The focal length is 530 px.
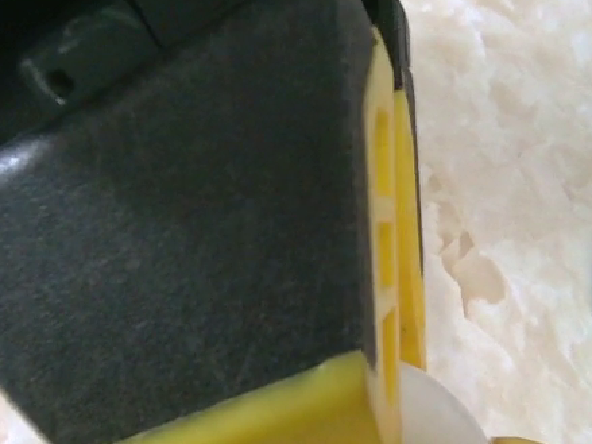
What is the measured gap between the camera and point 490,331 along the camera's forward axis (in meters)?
0.246

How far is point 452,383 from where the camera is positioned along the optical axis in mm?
234

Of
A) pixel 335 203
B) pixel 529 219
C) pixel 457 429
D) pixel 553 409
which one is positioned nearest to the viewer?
pixel 335 203

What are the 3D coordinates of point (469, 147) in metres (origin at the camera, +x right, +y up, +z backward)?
(0.097, 0.041, -0.292)

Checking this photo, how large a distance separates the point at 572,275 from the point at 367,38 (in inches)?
9.92

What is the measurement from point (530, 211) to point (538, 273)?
36mm

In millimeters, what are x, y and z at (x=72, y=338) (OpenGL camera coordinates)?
(-21, -11, -50)

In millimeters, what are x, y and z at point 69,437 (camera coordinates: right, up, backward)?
(-22, -21, -53)

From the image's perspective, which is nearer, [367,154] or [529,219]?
[367,154]

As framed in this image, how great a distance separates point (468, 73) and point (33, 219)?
30.8 cm

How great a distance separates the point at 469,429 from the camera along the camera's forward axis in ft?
0.252

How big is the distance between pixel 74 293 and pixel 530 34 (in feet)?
1.151

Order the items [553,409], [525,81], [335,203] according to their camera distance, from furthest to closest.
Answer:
1. [525,81]
2. [553,409]
3. [335,203]

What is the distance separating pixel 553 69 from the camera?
32.0 cm

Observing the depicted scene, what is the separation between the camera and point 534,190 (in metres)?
0.281

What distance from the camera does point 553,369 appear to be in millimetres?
238

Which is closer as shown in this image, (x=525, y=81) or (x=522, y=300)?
(x=522, y=300)

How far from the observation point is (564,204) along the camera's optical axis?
27.8 centimetres

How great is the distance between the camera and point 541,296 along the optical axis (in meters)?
0.254

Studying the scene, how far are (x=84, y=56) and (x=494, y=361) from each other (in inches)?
9.31

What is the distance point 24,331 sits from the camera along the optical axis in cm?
5.1

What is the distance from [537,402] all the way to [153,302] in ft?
0.768

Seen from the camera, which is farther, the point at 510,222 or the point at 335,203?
the point at 510,222
